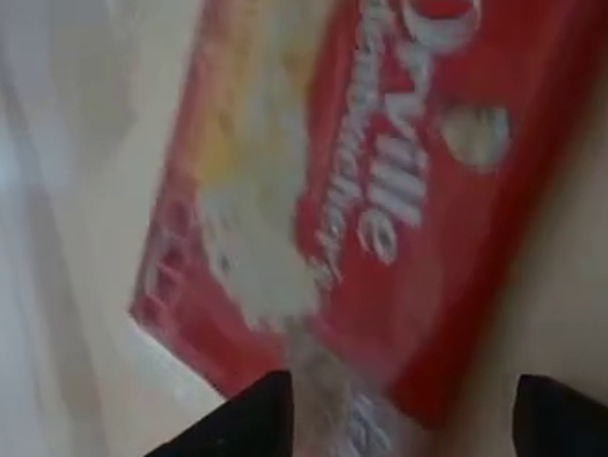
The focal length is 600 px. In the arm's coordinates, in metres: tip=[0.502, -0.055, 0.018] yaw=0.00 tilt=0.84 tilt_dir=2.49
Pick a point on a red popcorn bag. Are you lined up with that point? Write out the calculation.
Red popcorn bag: pixel (389, 74)
Where the gripper would land if it went straight down: (444, 401)
Error right in the picture ≈ -0.002 m
Error up in the picture ≈ 0.063 m
Picture right, in the arm's axes = (cos(yaw), sin(yaw)) = (cos(0.00), sin(0.00)) = (1.000, 0.000)
Picture up, in the arm's axes = (-sin(yaw), cos(yaw)) = (0.000, 1.000)
Move = error right × picture right + error up × picture up = -0.002 × (1.000, 0.000) + 0.063 × (0.000, 1.000) = (-0.002, 0.063) m
Target = tip + move = (0.502, -0.055) + (-0.002, 0.063) = (0.500, 0.008) m
Length of the move = √((-0.002)² + 0.063²) = 0.063 m
Lined up (within 0.02 m)? 0.063 ≥ 0.02, so no
